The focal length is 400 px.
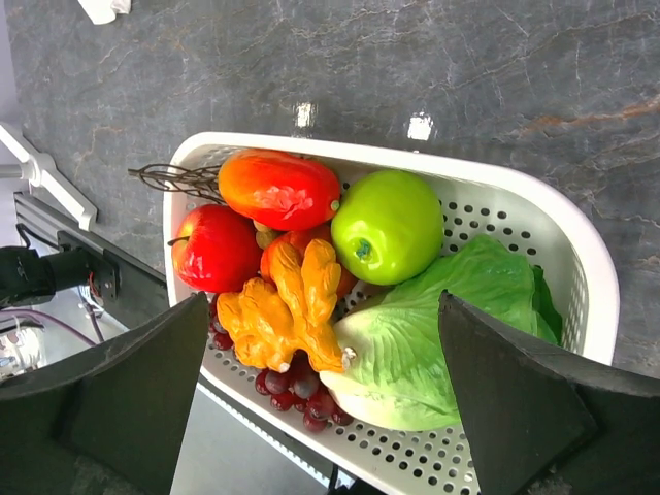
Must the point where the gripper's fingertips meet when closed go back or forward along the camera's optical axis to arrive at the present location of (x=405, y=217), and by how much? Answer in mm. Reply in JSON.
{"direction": "forward", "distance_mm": 111}

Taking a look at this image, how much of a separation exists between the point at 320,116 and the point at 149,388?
305mm

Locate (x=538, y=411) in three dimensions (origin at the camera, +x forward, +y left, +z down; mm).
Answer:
(79, -42, 32)

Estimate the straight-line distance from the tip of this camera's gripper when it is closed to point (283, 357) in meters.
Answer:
0.164

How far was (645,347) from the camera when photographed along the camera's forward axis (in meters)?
0.256

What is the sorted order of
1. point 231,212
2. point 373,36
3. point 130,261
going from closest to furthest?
point 373,36, point 231,212, point 130,261

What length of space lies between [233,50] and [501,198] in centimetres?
29.7

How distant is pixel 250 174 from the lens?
10.95 inches

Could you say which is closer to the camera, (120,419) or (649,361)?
(120,419)

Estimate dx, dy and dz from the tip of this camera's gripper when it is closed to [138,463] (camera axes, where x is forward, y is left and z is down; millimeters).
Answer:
(-56, 42, 29)

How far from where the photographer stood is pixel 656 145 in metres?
0.231

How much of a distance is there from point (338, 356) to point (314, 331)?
24mm

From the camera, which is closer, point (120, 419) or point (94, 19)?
point (120, 419)

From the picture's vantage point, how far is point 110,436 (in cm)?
8.1

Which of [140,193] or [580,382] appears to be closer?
[580,382]

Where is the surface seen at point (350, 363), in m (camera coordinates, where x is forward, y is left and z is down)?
(0.272, -0.015, 0.078)

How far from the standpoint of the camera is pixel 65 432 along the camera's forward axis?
6.7 cm

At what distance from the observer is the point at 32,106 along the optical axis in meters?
0.699

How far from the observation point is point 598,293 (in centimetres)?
18.7

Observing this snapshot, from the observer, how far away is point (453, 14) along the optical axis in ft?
0.913

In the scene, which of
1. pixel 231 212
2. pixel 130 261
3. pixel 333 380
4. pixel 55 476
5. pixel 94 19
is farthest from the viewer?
pixel 130 261

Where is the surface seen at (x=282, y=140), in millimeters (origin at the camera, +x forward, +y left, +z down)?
(278, 32, -74)

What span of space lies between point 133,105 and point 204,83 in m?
0.147

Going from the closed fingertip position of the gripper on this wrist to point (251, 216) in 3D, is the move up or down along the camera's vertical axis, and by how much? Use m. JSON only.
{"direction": "up", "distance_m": 0.044}

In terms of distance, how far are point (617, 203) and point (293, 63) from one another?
278 millimetres

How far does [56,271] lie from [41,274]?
0.024 m

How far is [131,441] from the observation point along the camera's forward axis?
3.52 inches
